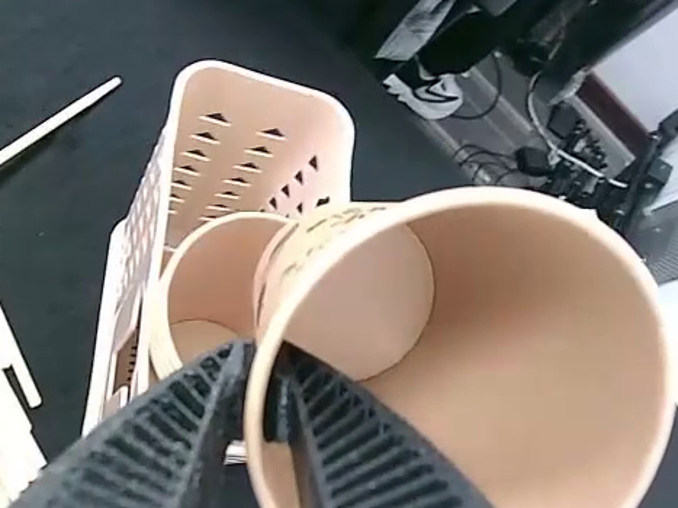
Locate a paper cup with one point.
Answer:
[498,389]

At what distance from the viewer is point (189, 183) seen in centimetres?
32.6

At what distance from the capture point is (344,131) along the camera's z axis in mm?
265

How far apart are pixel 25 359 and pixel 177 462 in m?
0.277

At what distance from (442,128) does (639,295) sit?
1.261m

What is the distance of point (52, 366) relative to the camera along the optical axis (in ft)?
1.108

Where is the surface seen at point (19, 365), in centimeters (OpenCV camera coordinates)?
(-16.3, 5.7, 32.9)

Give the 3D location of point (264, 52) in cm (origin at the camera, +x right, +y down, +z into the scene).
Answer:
(-5.2, -14.3, 46.5)

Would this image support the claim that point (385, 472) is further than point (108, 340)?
No

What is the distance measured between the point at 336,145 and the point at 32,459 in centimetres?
21.2

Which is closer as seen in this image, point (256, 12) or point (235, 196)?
point (235, 196)

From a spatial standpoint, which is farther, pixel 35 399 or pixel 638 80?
pixel 638 80

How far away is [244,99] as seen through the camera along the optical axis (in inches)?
10.73

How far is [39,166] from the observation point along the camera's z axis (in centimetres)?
37.1

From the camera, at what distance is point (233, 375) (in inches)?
4.64

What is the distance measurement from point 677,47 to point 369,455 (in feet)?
4.990

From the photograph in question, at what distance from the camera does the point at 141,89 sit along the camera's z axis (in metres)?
0.414

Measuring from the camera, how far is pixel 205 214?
13.90 inches
